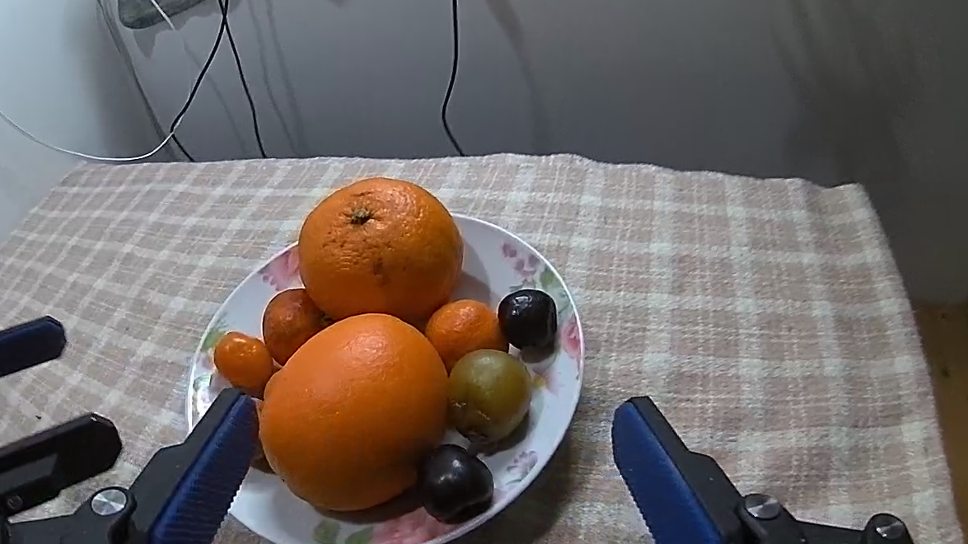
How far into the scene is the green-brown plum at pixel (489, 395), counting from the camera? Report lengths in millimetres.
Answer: About 172 millimetres.
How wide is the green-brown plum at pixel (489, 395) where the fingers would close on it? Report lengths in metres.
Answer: I'd put it at 0.03 metres.
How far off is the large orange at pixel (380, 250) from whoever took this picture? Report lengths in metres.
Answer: It's about 0.20 metres away.
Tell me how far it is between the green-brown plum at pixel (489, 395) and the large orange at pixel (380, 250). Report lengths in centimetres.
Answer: Just about 7 centimetres.
